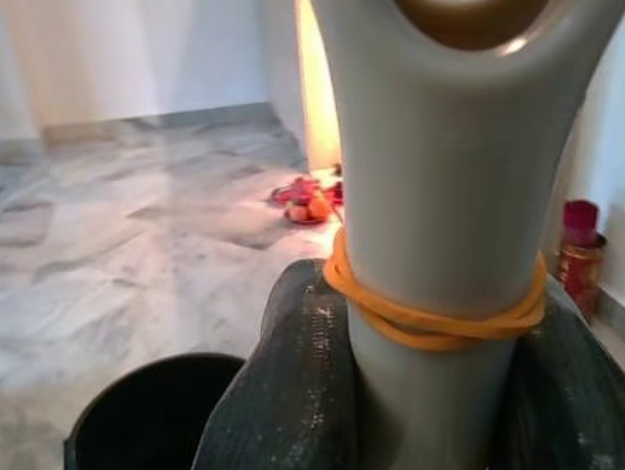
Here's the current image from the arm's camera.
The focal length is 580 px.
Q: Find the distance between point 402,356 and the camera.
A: 63 mm
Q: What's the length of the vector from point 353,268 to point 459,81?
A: 23 mm
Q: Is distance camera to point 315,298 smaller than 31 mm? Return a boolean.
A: False
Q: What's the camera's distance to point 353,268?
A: 62 mm
